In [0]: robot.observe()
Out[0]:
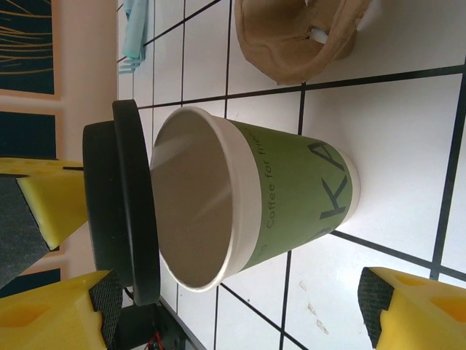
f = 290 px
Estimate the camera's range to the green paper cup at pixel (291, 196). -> I'd say 13.2cm.
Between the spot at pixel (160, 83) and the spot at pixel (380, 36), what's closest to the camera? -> That would be the spot at pixel (380, 36).
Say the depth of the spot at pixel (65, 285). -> The depth is 7.9cm.
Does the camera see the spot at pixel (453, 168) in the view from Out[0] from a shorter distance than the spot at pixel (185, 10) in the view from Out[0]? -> Yes
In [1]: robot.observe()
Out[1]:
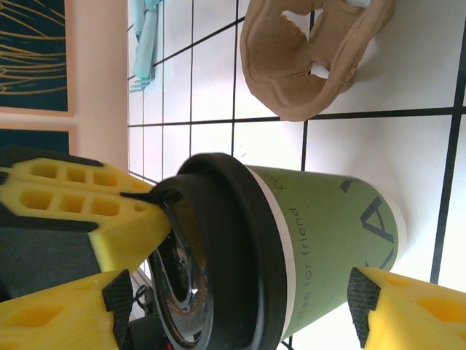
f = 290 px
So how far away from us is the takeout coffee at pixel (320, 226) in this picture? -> 11.4cm or so.
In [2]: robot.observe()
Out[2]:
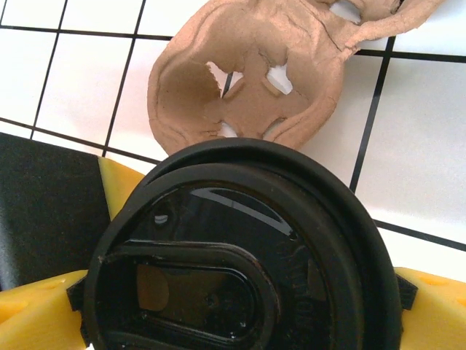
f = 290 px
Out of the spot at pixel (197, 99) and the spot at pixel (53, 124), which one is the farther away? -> The spot at pixel (53, 124) is the farther one.
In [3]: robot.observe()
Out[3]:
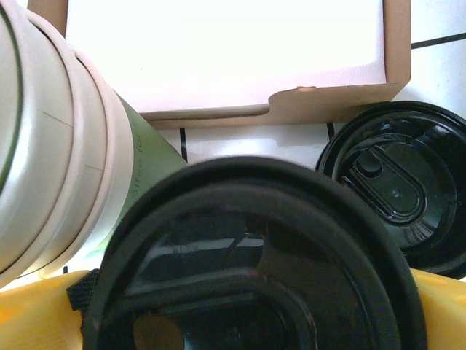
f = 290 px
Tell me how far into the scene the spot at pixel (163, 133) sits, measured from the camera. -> Maybe 20.6cm.
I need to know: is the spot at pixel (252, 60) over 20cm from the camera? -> No
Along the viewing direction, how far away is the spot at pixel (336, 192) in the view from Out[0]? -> Its depth is about 15.7cm.
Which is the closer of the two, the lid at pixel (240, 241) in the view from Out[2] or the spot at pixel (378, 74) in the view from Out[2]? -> That's the lid at pixel (240, 241) in the view from Out[2].
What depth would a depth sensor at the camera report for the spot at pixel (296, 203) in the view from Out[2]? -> I'd estimate 6.8cm.
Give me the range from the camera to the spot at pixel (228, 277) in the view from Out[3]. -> I'd estimate 6.4cm.
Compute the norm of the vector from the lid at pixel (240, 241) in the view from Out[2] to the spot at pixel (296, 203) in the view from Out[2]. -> approx 1.8cm
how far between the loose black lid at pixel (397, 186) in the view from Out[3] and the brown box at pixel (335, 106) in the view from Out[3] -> That's roughly 5.5cm.
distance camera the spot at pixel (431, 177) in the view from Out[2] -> 15.8cm, roughly.
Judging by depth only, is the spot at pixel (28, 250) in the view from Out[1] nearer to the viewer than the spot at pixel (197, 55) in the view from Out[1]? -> Yes
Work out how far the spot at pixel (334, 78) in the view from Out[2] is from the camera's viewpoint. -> Somewhere near 14.0cm.
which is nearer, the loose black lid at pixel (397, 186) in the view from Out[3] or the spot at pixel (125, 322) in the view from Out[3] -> It looks like the spot at pixel (125, 322) in the view from Out[3] is nearer.
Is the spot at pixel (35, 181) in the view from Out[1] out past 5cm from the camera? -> Yes
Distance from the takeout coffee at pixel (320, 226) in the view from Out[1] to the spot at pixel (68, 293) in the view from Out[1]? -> Around 8.8cm.
